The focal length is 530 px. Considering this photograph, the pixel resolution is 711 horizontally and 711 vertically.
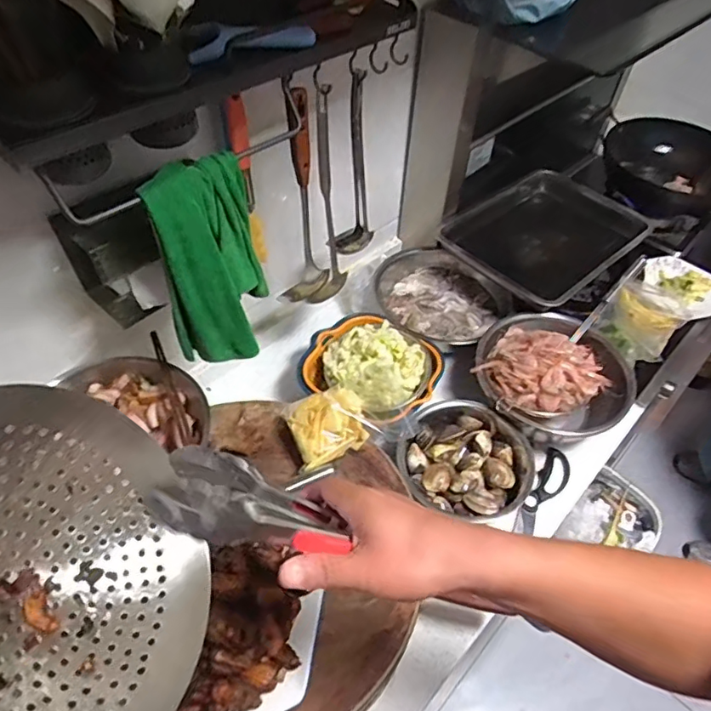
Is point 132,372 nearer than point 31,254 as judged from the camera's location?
No

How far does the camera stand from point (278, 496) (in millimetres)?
448

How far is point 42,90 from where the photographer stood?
0.44m

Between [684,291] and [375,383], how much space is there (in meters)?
0.72

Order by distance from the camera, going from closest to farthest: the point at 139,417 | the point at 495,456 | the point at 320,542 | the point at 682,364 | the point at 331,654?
the point at 320,542
the point at 331,654
the point at 139,417
the point at 495,456
the point at 682,364

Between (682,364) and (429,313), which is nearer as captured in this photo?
(429,313)

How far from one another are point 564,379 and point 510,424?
0.348ft

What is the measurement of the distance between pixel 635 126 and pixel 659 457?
1.08 metres

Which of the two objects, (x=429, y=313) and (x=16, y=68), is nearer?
(x=16, y=68)

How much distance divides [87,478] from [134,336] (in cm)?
37.1

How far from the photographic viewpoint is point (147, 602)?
0.48 metres

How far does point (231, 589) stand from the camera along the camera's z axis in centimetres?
55.6

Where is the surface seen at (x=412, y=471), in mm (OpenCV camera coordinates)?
(88, 177, 803)

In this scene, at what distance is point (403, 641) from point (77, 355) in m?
0.55

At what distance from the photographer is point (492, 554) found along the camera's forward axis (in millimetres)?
373

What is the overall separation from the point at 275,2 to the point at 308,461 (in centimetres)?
56.6

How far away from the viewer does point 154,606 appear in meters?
0.48

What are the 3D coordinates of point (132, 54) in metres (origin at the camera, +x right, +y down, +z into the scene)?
(-0.202, -0.274, 0.504)

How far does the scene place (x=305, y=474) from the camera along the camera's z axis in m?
0.73

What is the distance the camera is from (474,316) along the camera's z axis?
3.322ft

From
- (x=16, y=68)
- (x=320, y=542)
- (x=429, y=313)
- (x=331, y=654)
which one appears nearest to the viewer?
(x=320, y=542)

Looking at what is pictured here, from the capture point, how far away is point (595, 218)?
1114 mm

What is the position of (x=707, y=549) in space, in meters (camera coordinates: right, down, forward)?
(1.008, 0.558, 1.462)
